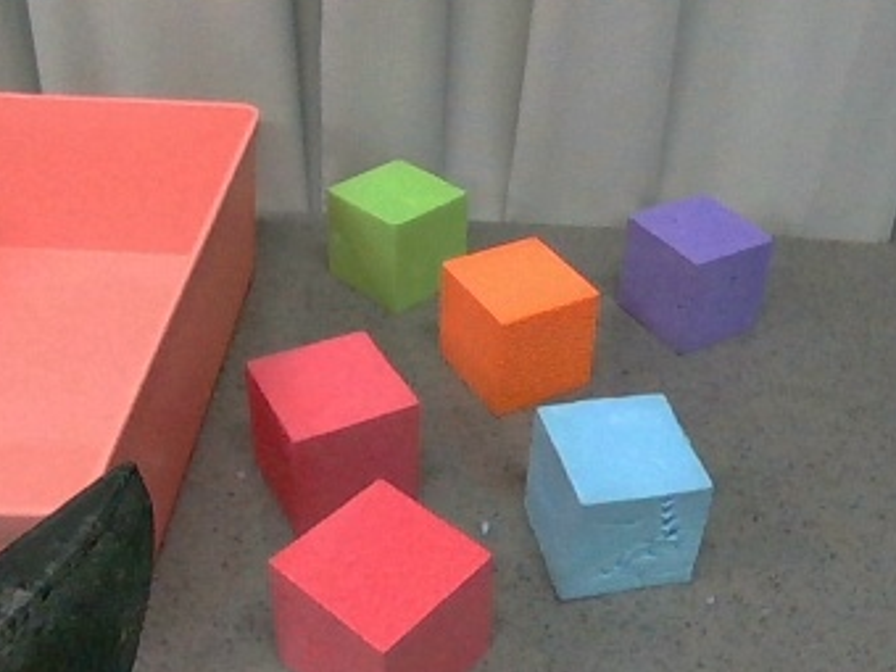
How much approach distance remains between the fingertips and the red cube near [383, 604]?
The gripper's remaining advance to be level with the red cube near [383, 604] is 0.191m.
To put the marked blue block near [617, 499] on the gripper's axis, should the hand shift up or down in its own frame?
In the tool frame, pointing straight at the marked blue block near [617, 499] requires the gripper to move down.
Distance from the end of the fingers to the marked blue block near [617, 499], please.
Straight-line range from the fingertips to the marked blue block near [617, 499]: 0.327m.
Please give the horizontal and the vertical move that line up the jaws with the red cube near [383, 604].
To aim the arm at the red cube near [383, 604], jog it 0.046m left and 0.207m down.
